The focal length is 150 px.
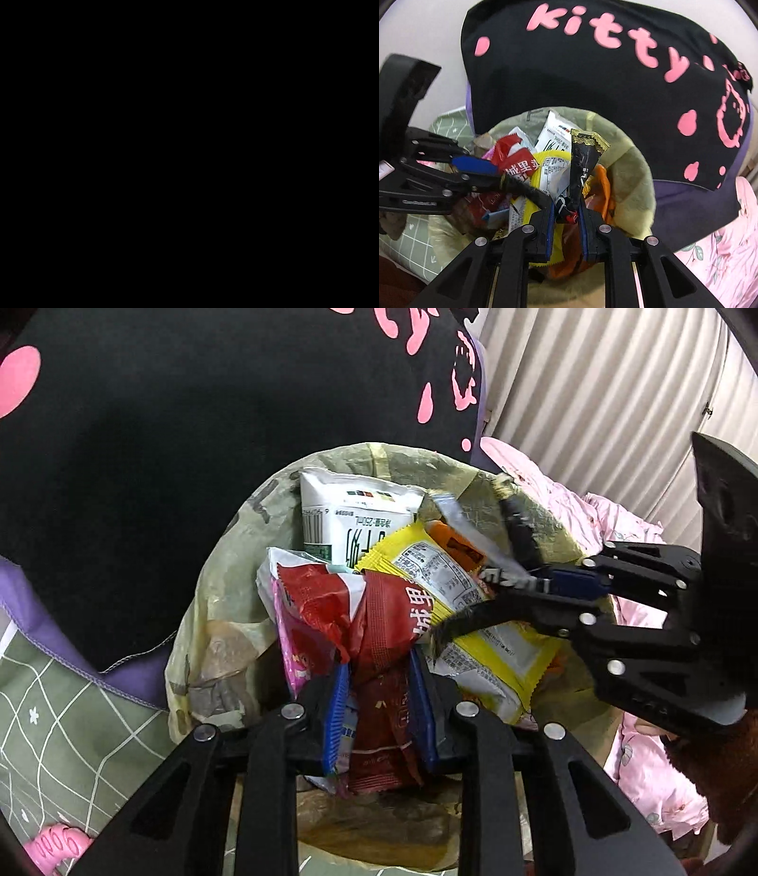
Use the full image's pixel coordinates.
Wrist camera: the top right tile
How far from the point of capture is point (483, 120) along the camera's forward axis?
0.789 feet

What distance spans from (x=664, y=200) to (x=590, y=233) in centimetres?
42.2

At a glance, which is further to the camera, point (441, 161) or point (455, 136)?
point (455, 136)

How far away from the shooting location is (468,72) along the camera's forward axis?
21.4 centimetres

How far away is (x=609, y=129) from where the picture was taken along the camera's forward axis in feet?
0.564

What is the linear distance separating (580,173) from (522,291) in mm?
80

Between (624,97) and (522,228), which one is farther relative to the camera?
(624,97)

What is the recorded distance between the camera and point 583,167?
0.106m

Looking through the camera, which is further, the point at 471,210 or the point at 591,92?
the point at 591,92

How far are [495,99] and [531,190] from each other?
0.562 ft

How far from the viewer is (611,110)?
8.61 inches

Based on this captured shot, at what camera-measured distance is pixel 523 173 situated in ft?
0.475

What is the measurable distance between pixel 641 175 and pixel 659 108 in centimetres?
17.4

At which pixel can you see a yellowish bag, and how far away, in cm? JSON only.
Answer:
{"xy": [630, 168], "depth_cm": 14.2}

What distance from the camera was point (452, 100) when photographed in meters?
0.313

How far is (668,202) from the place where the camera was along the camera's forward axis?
1.250ft

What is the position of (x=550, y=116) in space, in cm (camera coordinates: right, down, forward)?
(-2.3, -4.8, 19.4)

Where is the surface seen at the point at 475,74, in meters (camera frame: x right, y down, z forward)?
(-0.160, -0.141, 0.206)
